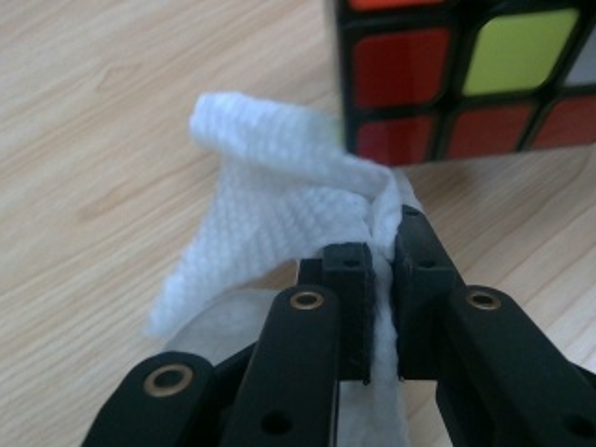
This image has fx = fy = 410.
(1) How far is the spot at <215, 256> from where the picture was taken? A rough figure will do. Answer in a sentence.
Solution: The estimated depth of the spot at <215, 256> from the camera is 12 centimeters.
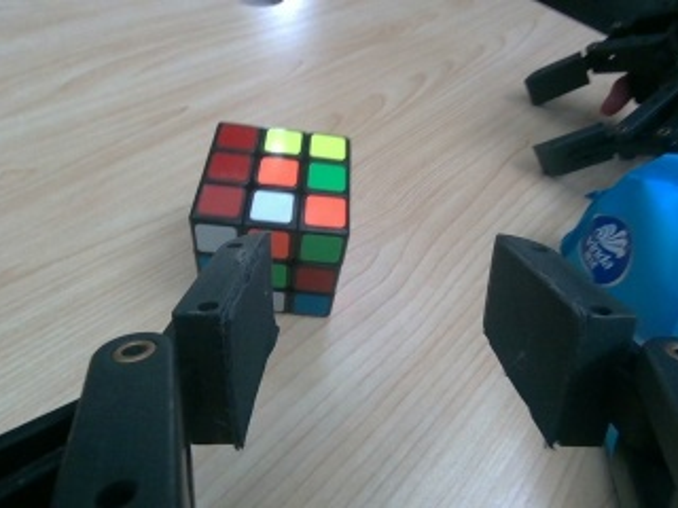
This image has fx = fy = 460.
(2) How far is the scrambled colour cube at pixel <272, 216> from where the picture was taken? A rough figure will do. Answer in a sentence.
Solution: The estimated depth of the scrambled colour cube at pixel <272, 216> from the camera is 16 centimeters.
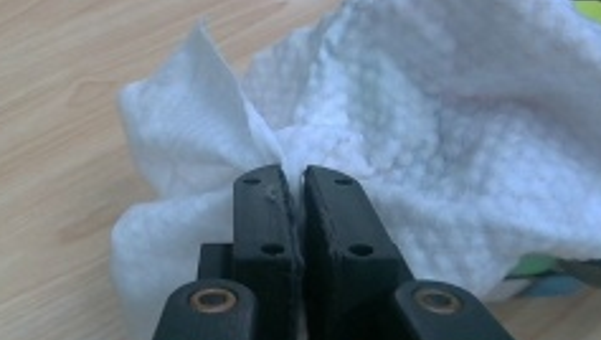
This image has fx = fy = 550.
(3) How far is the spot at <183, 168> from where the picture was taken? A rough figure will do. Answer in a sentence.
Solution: The estimated depth of the spot at <183, 168> from the camera is 13 centimeters.
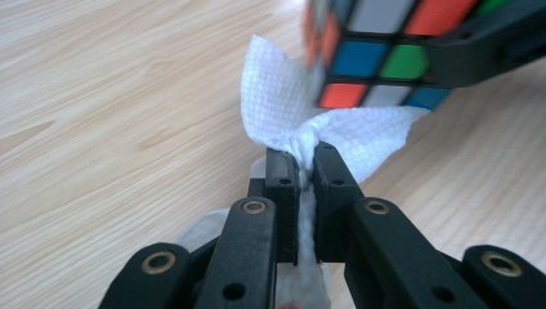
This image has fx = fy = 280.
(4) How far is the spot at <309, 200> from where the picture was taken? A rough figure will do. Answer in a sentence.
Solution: The estimated depth of the spot at <309, 200> from the camera is 9 centimeters.
